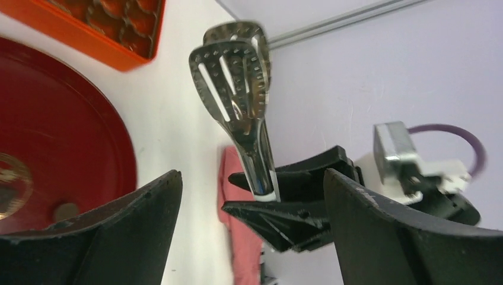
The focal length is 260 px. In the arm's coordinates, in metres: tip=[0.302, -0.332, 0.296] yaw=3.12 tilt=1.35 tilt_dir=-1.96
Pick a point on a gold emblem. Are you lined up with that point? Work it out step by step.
Gold emblem: pixel (16, 183)
Where the gripper would land if lowered straight down: (45, 194)
Gap right in the picture ~ -0.027 m
Gap up in the picture ~ 0.009 m
Picture right, in the arm's axes = (cos(yaw), sin(yaw)) = (cos(3.12), sin(3.12)) = (-1.000, 0.022)
Picture up, in the arm's axes = (-sin(yaw), cos(yaw)) = (-0.022, -1.000)
Move = gap right * picture right + gap up * picture up = -0.027 * (-1.000, 0.022) + 0.009 * (-0.022, -1.000) = (0.027, -0.010) m
New position = tip + move = (0.302, -0.332) + (0.027, -0.010) = (0.329, -0.342) m
Distance to move = sqrt(0.027**2 + (-0.010)**2) = 0.029 m
Lined up (within 0.02 m)? 0.029 >= 0.02, so no
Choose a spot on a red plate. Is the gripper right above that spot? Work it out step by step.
Red plate: pixel (69, 162)
Where the gripper would land if lowered straight down: (45, 194)
Gap right in the picture ~ 0.018 m
Gap up in the picture ~ 0.038 m
Picture right, in the arm's axes = (cos(yaw), sin(yaw)) = (cos(3.12), sin(3.12)) = (-1.000, 0.022)
Picture up, in the arm's axes = (-sin(yaw), cos(yaw)) = (-0.022, -1.000)
Move = gap right * picture right + gap up * picture up = 0.018 * (-1.000, 0.022) + 0.038 * (-0.022, -1.000) = (-0.019, -0.038) m
New position = tip + move = (0.302, -0.332) + (-0.019, -0.038) = (0.283, -0.370) m
Distance to move = sqrt((-0.019)**2 + (-0.038)**2) = 0.042 m
Lined up (within 0.02 m)? 0.042 >= 0.02, so no
